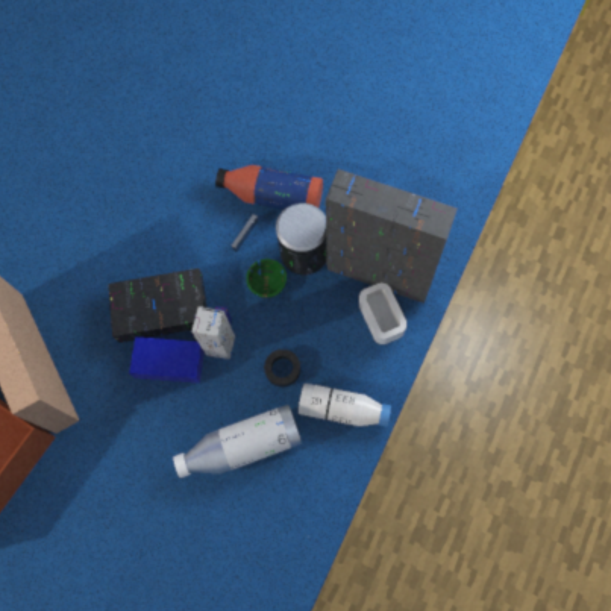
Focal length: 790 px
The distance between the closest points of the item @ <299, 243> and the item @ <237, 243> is 0.054m.
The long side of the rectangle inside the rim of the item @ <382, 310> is 0.063m.
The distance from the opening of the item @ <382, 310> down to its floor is 0.024m.
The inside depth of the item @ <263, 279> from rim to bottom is 0.015m.
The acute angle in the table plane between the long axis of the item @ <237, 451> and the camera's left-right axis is 19 deg.
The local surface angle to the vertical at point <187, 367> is 90 deg.
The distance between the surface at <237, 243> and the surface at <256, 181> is 0.100m.
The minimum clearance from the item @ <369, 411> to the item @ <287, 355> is 0.016m.
